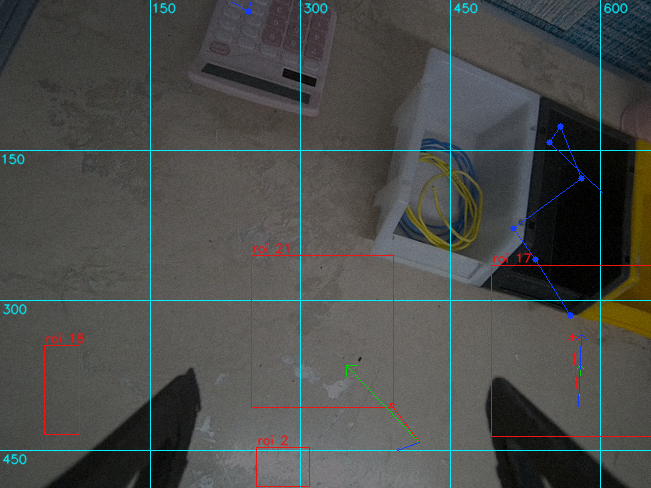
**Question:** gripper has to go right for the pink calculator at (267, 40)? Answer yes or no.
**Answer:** No

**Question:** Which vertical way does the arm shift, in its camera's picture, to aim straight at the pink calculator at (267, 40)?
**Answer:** up

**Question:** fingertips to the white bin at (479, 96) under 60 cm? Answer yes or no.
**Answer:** Yes

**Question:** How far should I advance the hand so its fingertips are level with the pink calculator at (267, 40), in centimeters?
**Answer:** 28.7

